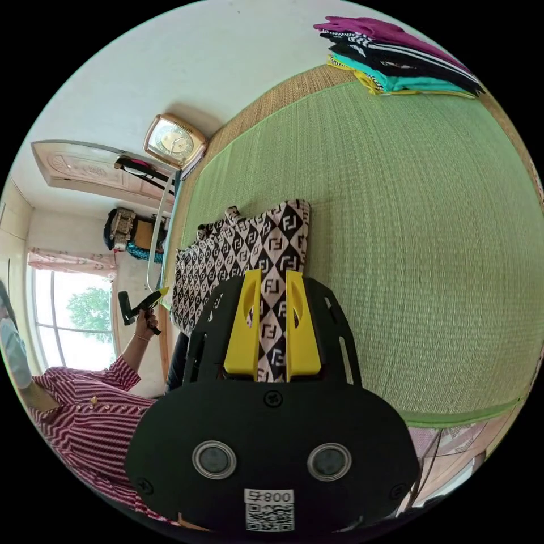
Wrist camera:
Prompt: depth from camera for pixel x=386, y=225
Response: Depth: 7.0 inches.

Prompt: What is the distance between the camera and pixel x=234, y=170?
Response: 17.3 inches, roughly.

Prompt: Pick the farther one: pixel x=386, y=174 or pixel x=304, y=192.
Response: Pixel x=304, y=192 is further away.

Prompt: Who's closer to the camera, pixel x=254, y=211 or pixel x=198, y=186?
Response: Closer: pixel x=254, y=211

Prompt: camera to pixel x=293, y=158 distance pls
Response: Roughly 11.5 inches.

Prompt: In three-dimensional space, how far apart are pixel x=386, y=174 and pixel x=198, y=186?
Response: It's about 29.9 inches.

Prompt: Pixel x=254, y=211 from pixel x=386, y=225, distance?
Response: The distance is about 11.0 inches.

